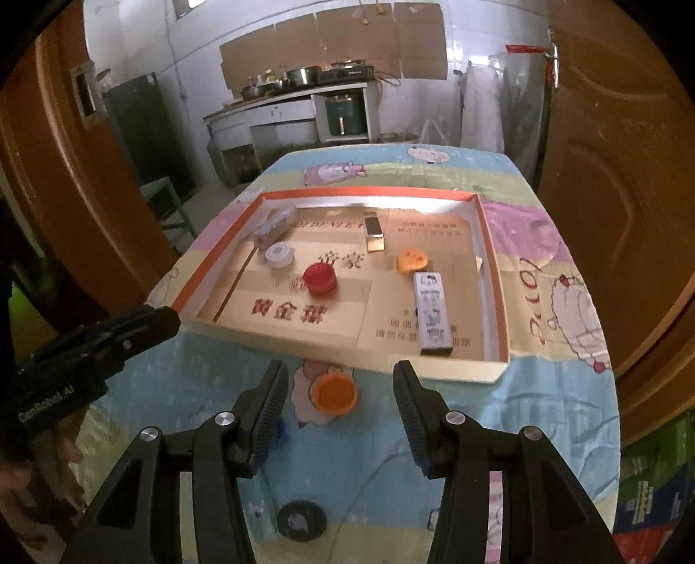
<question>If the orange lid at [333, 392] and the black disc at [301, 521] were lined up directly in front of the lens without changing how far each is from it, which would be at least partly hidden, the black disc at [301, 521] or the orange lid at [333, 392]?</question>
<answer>the orange lid</answer>
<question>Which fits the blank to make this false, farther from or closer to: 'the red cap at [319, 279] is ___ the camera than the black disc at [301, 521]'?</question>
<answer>closer to</answer>
